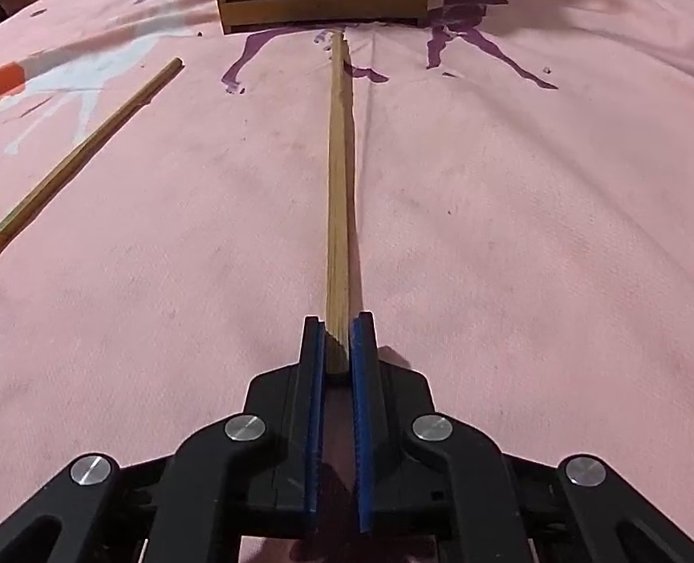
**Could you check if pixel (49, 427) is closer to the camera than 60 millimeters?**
No

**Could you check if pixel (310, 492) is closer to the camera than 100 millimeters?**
Yes

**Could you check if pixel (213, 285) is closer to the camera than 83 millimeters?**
No

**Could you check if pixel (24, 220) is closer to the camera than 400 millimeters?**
Yes

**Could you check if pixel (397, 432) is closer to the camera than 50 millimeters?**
No

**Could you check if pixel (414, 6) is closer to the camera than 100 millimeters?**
No

